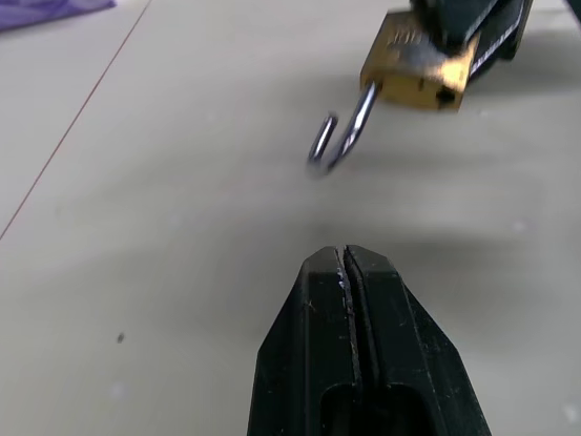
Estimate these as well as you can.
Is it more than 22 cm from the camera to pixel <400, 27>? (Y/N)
N.
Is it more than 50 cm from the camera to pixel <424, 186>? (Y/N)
N.
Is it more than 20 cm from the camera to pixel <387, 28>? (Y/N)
N.
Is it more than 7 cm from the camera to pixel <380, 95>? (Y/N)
Y.
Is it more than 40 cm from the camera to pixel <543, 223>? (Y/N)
N.
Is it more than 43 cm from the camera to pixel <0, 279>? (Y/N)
N.
